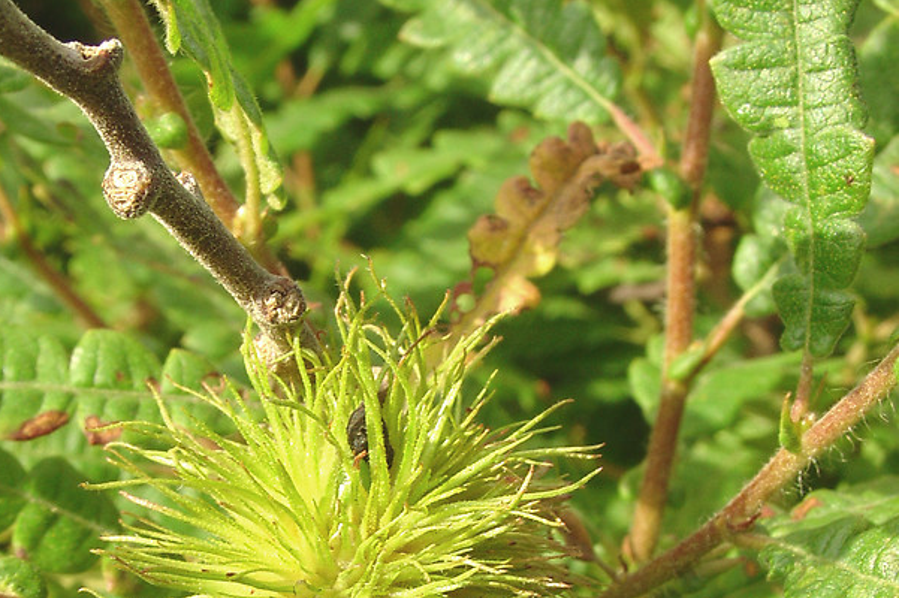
What's the distance to the withered leaf @ (542, 214) from the camera position?
[a] 18.7 cm
[b] 12.0 cm
-> [b]
Roughly how far is the green seed pod @ (346, 571) from the brown branch @ (682, 247) in the actual scene?
[a] 3.6 cm
[b] 2.4 cm
-> [a]
Can you estimate how wide the withered leaf @ (542, 214) actually is?
-> 0.5 cm
